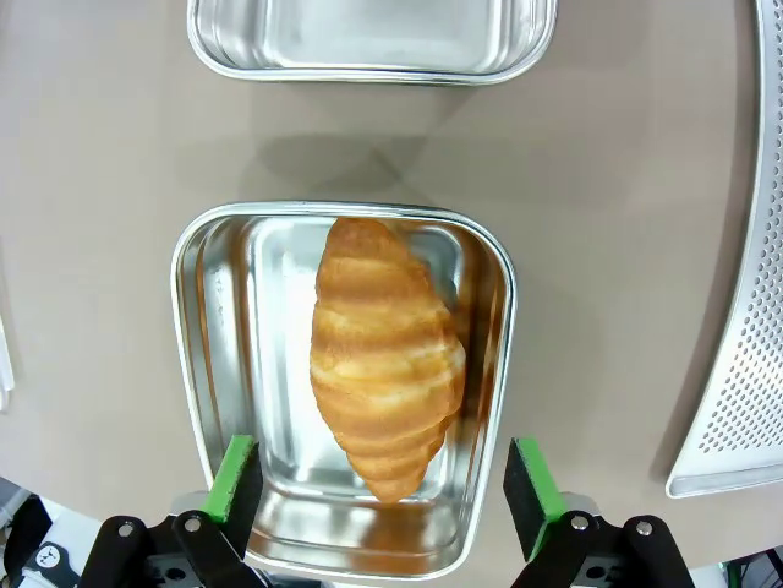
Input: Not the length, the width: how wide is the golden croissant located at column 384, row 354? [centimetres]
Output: 6.6 centimetres
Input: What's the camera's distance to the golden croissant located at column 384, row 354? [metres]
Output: 0.174 metres
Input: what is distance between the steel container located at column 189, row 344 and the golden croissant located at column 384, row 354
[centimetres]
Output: 8.0 centimetres
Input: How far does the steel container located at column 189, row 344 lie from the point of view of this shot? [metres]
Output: 0.166 metres
